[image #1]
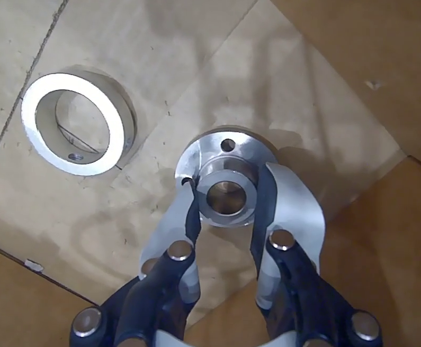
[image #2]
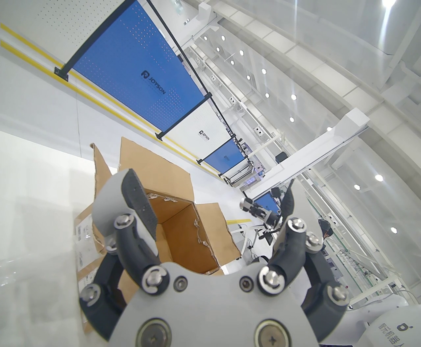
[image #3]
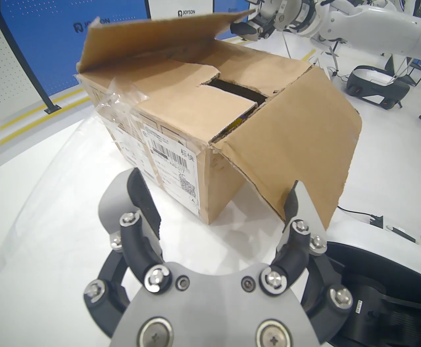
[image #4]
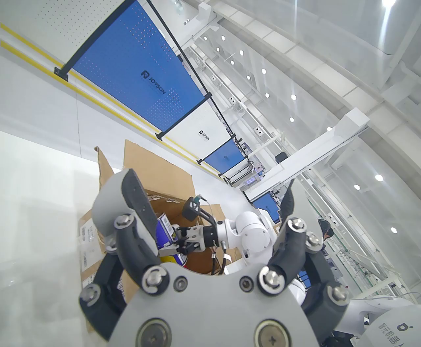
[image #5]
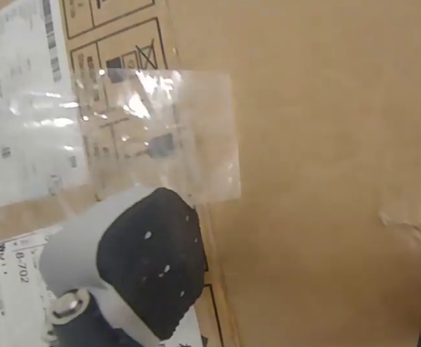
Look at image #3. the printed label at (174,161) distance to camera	17.3 centimeters.
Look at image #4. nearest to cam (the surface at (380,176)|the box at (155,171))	The box at (155,171).
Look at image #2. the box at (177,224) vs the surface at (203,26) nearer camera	The box at (177,224).
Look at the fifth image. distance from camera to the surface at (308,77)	11.3 centimeters.
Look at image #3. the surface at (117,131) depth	23.6 centimeters.
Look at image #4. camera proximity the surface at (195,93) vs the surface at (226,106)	The surface at (195,93).
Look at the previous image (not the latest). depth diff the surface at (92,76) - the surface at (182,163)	-145.2 centimeters.
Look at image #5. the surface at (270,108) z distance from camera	12.1 centimeters.
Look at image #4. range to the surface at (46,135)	104.7 centimeters.
